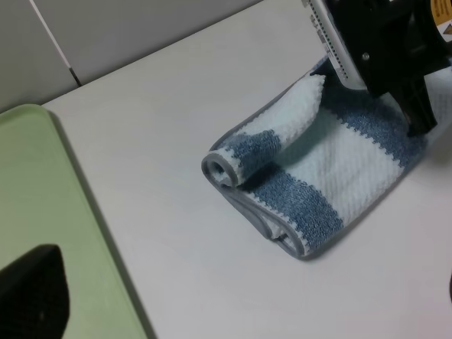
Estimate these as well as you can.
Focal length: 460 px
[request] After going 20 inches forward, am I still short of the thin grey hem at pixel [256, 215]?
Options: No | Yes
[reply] No
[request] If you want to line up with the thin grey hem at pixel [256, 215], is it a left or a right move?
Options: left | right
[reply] right
